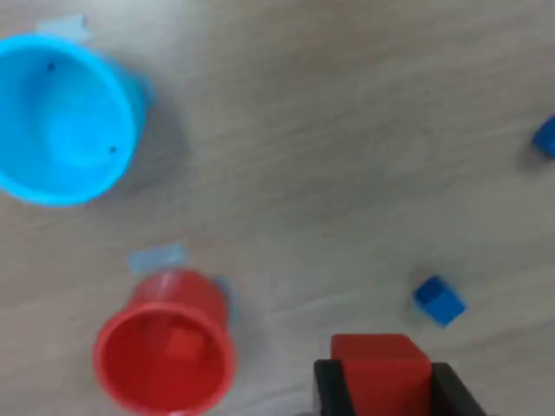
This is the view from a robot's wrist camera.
* **red cup (x, y):** x=166, y=365
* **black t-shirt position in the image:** no black t-shirt in this image
